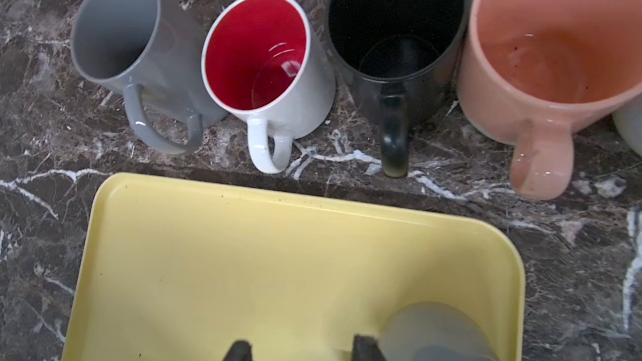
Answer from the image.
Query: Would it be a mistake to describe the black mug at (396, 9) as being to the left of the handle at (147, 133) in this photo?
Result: yes
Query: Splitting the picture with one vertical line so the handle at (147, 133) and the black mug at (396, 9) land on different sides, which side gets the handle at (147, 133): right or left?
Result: left
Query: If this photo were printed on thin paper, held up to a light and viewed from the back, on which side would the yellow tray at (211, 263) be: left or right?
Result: right
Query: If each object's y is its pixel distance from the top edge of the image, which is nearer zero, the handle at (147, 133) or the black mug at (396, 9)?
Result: the black mug
